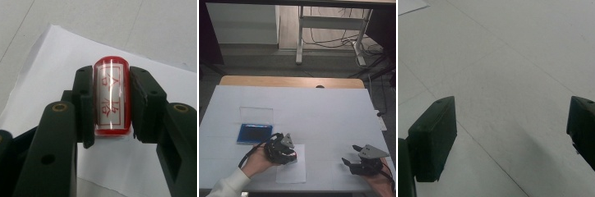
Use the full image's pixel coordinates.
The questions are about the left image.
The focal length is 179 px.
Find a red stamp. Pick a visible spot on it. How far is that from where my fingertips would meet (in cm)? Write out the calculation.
Where the fingertips would meet: at (106, 90), depth: about 10.8 cm
Red stamp: at (112, 98), depth: about 10.3 cm
Forward = object depth - fingertip depth = 10.3 - 10.8 = -0.5 cm
Right of the fingertips: about 0.3 cm
Down from the fingertips: about 0.5 cm
Distance = sqrt(forward^2 + right^2 + down^2) = sqrt((-0.5)^2 + 0.3^2 + 0.5^2) = 0.8 cm
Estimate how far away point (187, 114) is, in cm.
7.5
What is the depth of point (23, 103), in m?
0.138
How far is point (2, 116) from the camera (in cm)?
13.5
